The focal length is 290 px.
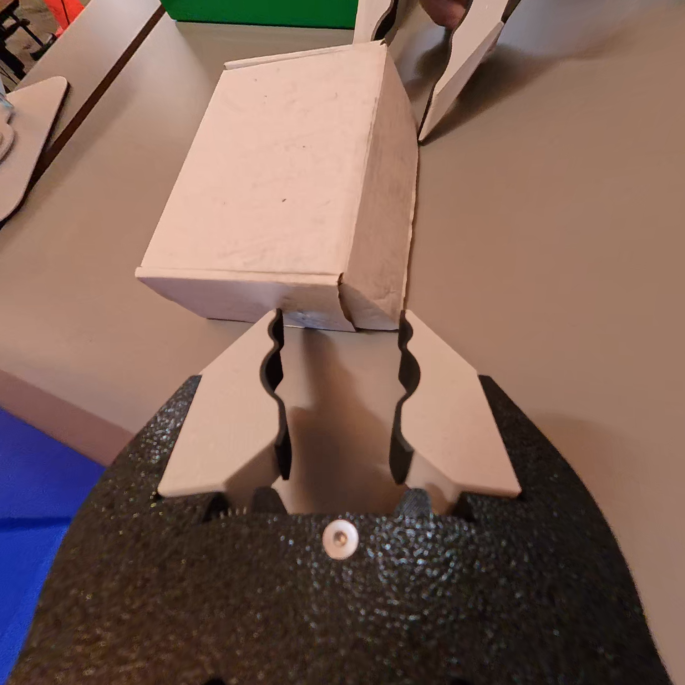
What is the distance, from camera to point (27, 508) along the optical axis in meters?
0.095

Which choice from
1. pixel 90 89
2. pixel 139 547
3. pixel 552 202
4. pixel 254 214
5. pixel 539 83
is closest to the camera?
pixel 139 547

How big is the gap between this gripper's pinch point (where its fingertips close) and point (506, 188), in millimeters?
129

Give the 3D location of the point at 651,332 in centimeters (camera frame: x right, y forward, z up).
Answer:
(14.4, 13.3, 0.5)

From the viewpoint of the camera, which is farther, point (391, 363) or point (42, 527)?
point (391, 363)

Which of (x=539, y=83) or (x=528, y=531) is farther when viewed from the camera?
(x=539, y=83)

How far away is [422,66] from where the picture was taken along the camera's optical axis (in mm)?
226

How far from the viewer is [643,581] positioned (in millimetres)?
107

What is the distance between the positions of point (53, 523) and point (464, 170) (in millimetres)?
263

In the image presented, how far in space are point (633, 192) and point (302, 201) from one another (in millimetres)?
180

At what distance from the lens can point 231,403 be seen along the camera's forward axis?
0.082 m

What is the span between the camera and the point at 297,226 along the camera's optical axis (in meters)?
0.128

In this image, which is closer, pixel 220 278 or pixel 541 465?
pixel 541 465

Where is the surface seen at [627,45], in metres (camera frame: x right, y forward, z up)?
(0.188, 0.190, 0.196)

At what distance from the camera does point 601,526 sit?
0.182ft

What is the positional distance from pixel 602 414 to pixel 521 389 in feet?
0.108

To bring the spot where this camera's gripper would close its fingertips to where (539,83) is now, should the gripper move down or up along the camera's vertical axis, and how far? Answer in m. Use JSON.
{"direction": "up", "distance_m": 0.162}

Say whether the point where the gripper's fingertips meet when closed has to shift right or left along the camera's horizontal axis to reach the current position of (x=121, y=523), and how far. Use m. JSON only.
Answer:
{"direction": "left", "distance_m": 0.043}

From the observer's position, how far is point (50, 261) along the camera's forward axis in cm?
24.3

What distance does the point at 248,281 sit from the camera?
0.125 meters

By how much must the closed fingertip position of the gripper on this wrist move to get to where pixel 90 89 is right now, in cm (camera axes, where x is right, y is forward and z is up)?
(-28.9, 17.7, 27.6)

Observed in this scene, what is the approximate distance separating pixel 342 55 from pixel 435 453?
21.0cm

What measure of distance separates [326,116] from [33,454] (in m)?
0.227

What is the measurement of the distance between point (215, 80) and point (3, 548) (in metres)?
0.374

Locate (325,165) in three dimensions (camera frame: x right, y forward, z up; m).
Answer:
(-0.008, 0.137, 0.084)

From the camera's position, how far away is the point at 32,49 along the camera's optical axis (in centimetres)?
223.0

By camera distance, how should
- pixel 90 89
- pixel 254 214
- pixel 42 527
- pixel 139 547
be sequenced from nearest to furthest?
pixel 139 547
pixel 42 527
pixel 254 214
pixel 90 89
